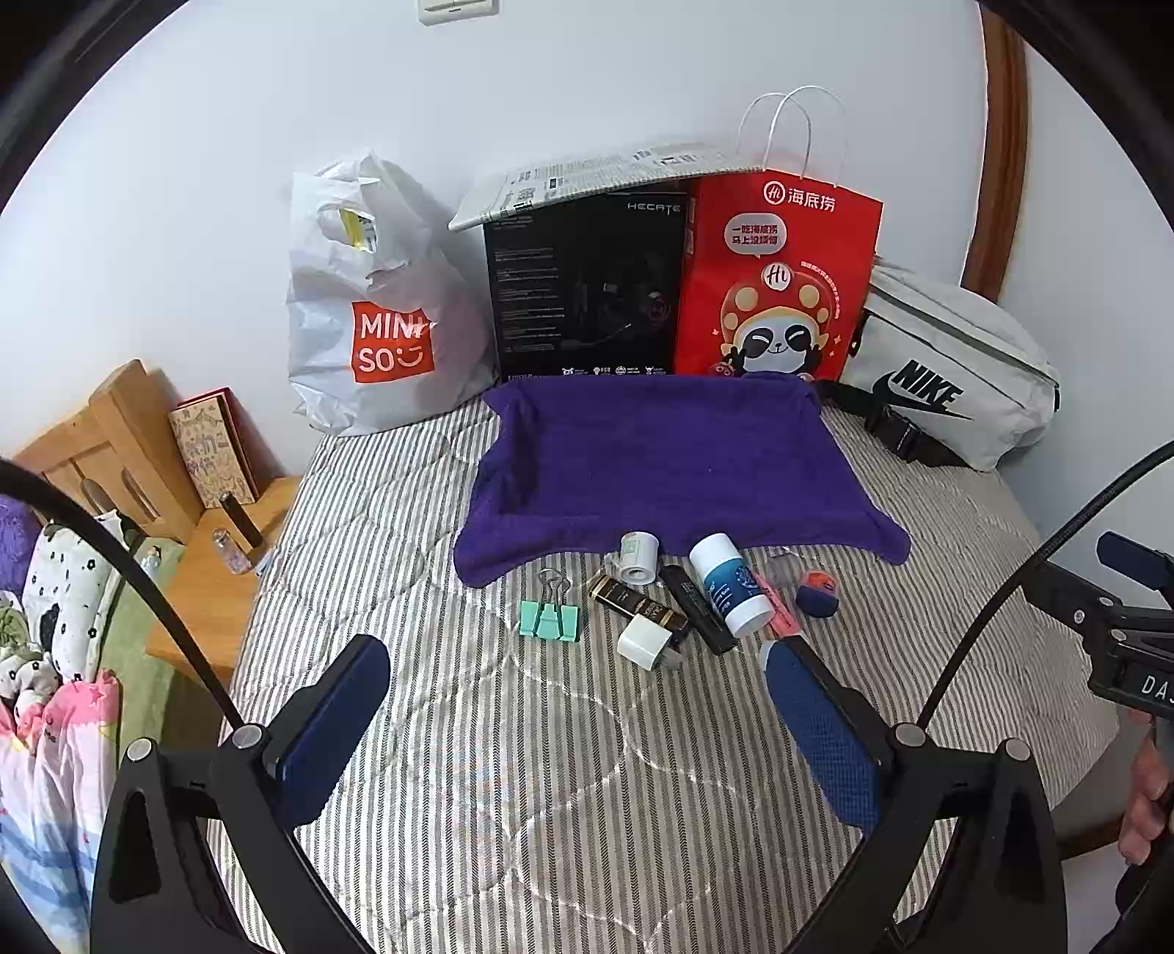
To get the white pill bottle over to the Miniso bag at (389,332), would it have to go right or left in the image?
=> Left
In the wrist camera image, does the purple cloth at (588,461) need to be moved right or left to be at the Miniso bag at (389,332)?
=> Left
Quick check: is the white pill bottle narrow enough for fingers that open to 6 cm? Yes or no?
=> Yes
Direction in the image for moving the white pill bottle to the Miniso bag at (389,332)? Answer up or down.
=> Up
